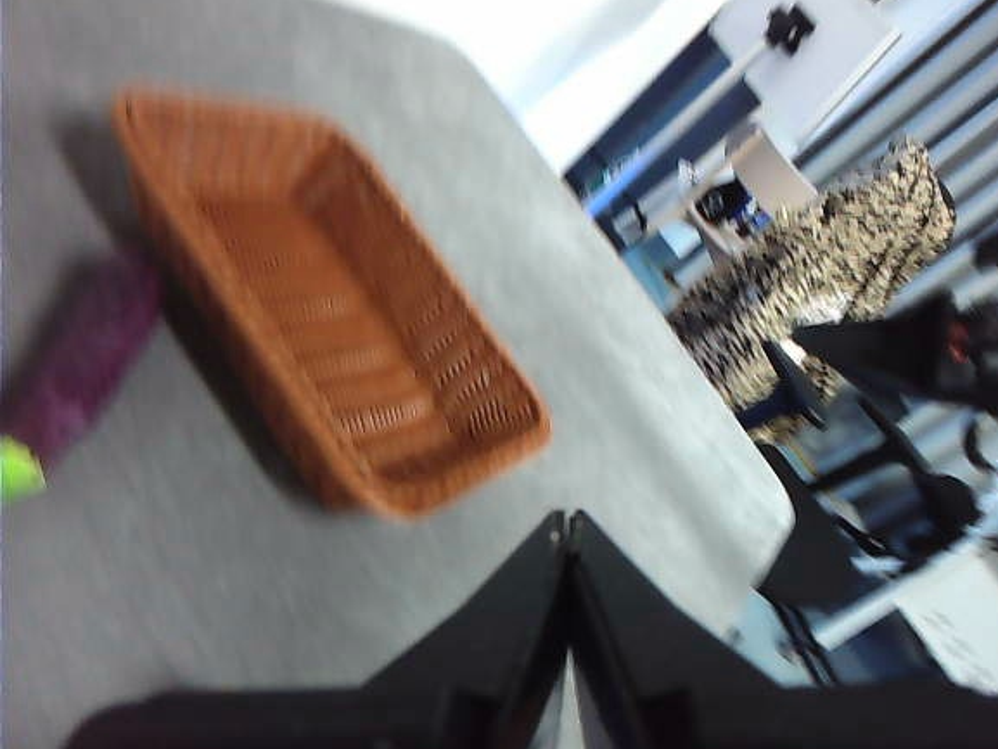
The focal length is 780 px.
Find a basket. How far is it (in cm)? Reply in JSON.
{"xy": [320, 300], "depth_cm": 53.1}
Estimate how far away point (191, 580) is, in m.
0.36
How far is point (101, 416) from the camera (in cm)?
38.0
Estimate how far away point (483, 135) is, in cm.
92.6
